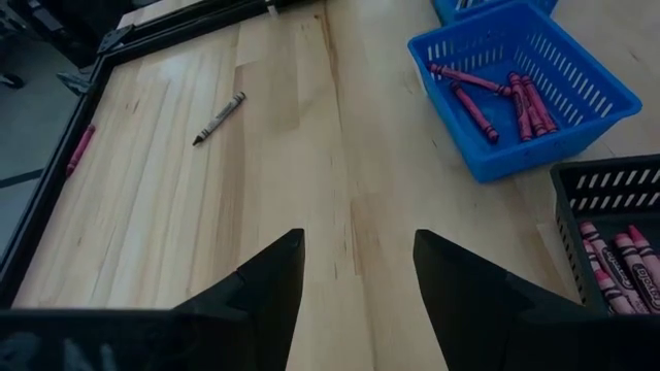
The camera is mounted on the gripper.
Prompt: Say which is more distant from the camera: the point at x=248, y=278 or the point at x=539, y=64.
Response: The more distant is the point at x=539, y=64.

Prompt: Say which is more distant from the camera: the point at x=383, y=160 or the point at x=28, y=37.
Response: The more distant is the point at x=28, y=37.

Prompt: Say which is more distant from the camera: the point at x=360, y=154 or the point at x=70, y=102.
Response: The more distant is the point at x=70, y=102.

Prompt: Does the gap between the lens and the point at x=503, y=317 exceed 40 mm? True or false?
Response: true

Prompt: I want to know how far the point at x=360, y=154 is from the point at x=28, y=37.
Response: Somewhere around 4237 mm.

